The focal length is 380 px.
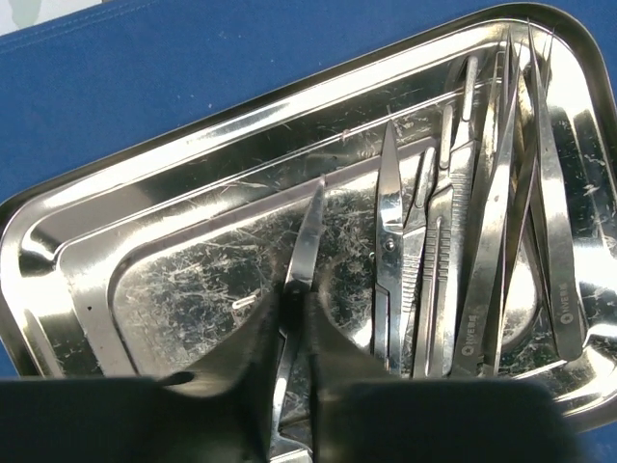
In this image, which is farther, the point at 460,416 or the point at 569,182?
the point at 569,182

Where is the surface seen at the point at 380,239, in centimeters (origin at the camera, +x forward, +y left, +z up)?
(14.6, -2.5, -0.2)

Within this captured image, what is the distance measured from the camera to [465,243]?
0.472 feet

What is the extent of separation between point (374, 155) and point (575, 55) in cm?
7.8

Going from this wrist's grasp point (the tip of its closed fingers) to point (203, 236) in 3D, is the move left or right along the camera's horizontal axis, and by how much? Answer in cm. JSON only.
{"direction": "left", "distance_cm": 3.6}

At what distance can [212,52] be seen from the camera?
13.8 cm

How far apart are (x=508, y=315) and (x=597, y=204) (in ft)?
0.175

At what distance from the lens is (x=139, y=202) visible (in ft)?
0.483

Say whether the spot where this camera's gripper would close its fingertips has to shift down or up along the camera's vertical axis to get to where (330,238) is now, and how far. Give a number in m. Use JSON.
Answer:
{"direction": "up", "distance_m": 0.023}

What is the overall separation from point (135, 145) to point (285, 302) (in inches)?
3.30

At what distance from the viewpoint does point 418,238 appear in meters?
0.145

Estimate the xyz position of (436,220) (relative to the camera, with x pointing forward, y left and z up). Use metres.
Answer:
(0.143, -0.046, 0.005)

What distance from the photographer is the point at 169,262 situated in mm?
151

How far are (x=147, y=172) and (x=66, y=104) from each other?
3.9 cm

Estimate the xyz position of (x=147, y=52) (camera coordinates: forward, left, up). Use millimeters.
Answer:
(138, 62, 68)

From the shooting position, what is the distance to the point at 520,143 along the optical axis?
5.33 inches

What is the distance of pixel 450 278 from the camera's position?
0.480 feet

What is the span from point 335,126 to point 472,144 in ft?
0.169

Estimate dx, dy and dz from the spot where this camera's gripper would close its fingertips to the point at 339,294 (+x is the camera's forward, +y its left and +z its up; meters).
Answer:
(0.003, -0.018, 0.000)

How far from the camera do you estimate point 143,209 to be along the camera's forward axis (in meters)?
0.148

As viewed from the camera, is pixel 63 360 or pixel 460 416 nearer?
pixel 460 416

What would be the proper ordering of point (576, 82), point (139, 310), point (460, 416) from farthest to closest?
point (139, 310), point (576, 82), point (460, 416)

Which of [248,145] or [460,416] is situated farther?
[248,145]

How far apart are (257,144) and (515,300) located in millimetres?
118

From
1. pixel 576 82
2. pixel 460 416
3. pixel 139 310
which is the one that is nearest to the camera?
pixel 460 416

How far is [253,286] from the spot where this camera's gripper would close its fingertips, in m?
0.018

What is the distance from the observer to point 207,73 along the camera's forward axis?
0.457ft
